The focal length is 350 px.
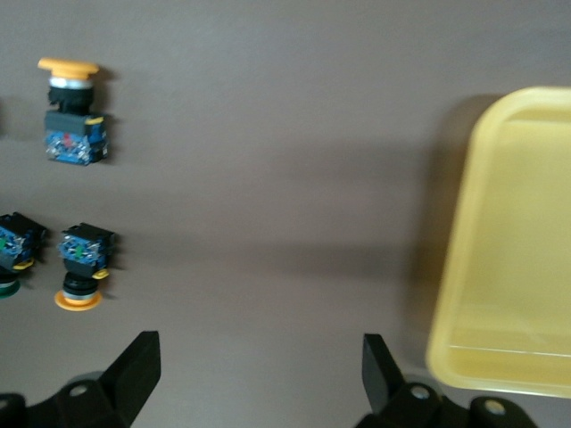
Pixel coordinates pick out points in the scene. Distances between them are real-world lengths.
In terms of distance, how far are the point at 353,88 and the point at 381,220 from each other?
0.113 meters

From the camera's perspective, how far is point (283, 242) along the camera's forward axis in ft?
1.034

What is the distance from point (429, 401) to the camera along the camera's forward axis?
3.90 inches

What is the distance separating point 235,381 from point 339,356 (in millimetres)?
116

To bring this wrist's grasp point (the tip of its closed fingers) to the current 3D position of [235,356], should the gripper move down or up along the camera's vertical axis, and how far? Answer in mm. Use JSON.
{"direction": "down", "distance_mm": 88}

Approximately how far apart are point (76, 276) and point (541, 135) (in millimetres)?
415

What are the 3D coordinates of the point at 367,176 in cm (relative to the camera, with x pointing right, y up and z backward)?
(6.7, 3.2, -29.0)

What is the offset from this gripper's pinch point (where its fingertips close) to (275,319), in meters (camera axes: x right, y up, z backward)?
(-0.002, -0.044, -0.178)

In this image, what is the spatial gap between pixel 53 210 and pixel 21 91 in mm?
106

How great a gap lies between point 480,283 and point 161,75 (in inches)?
13.03

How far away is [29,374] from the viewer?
39.0 centimetres

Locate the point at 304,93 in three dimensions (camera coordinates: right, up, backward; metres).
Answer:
(0.013, 0.097, -0.273)

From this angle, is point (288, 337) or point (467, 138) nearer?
point (467, 138)

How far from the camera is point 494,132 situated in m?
0.245

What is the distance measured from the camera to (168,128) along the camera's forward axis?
11.44 inches

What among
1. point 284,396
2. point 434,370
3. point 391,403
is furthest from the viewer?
point 284,396

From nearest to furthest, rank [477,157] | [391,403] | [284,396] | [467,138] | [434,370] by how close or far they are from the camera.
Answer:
[391,403]
[477,157]
[467,138]
[434,370]
[284,396]

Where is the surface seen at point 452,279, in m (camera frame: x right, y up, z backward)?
(0.137, -0.053, -0.284)

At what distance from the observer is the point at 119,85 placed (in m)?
0.282

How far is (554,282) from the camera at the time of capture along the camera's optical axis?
30.8 cm

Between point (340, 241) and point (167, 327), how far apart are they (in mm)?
200

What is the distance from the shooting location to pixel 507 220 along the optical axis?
292 millimetres

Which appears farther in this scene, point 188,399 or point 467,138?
point 188,399

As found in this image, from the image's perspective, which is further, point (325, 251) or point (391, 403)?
point (325, 251)

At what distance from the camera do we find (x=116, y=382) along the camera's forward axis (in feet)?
0.368

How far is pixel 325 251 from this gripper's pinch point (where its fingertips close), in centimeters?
16.0

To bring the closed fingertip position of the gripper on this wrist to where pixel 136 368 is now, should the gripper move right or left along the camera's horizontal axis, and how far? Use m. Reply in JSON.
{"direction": "left", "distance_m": 0.045}
